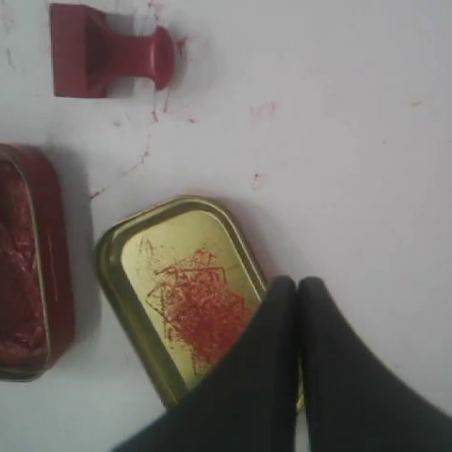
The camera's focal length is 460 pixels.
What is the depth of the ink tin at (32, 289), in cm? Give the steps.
Physical size ≈ 12.9 cm
Endpoints: (32, 147), (32, 379)
Apparent size = 379 − 147 = 232 px
Depth = focal length × physical size / apparent size = 460 × 12.9 / 232 = 25.6 cm
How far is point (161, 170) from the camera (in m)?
0.238
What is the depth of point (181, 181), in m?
0.237
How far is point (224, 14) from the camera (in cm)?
22.0
